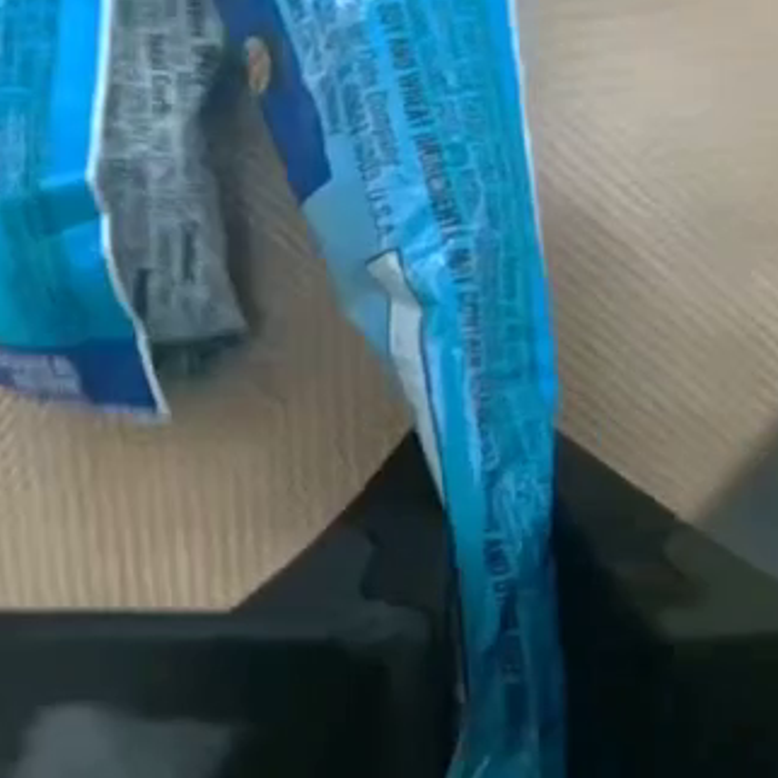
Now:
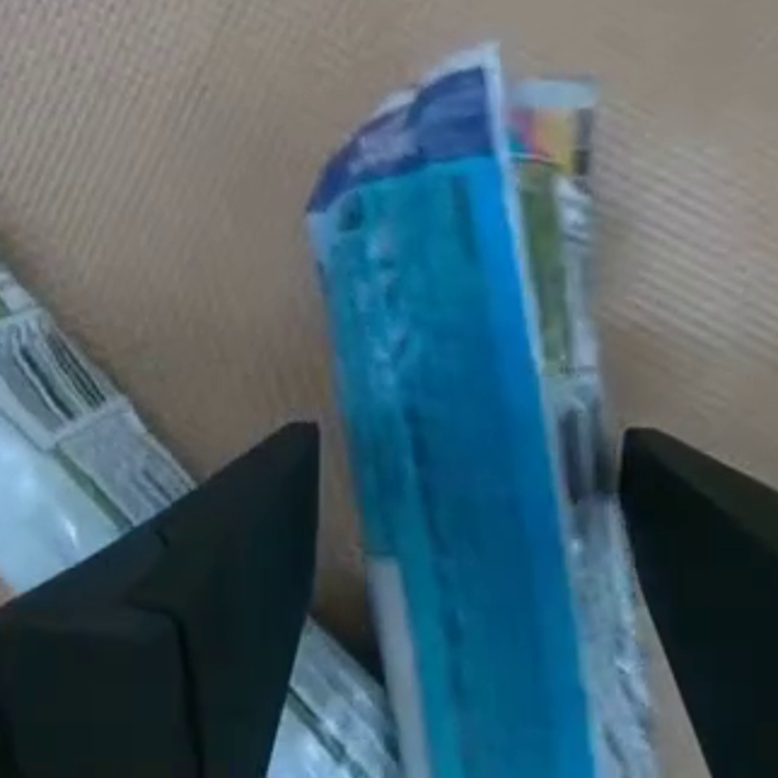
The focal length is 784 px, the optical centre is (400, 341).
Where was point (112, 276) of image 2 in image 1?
out of view
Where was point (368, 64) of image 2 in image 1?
out of view
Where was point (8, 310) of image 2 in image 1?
out of view
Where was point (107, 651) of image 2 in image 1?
on the gripper
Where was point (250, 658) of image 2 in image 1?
on the gripper
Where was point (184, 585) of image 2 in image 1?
on the gripper
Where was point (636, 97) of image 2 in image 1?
out of view
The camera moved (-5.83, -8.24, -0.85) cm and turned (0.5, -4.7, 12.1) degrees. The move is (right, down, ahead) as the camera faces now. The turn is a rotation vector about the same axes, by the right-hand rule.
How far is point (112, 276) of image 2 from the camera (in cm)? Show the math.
Same point in image 1: out of view, so can't triangulate
Estimated depth ≈ 11.8 cm
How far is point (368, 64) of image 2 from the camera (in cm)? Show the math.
Same point in image 1: out of view, so can't triangulate
Estimated depth ≈ 11.3 cm
